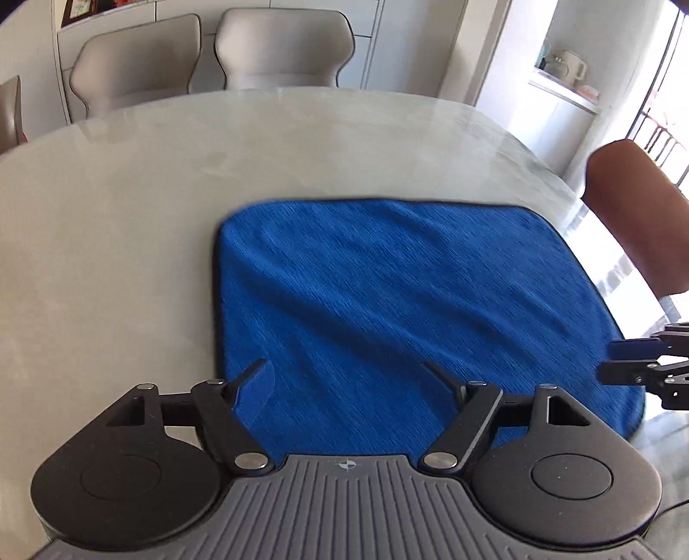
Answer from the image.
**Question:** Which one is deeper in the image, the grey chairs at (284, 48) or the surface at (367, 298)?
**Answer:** the grey chairs at (284, 48)

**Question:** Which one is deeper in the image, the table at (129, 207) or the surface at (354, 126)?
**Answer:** the surface at (354, 126)

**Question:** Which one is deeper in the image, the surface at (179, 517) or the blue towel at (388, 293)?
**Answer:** the blue towel at (388, 293)

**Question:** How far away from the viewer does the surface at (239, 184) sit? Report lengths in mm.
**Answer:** 295 millimetres

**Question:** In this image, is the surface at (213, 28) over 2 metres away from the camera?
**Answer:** nope

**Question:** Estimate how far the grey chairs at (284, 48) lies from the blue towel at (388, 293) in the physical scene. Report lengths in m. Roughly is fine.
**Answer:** 0.97 metres

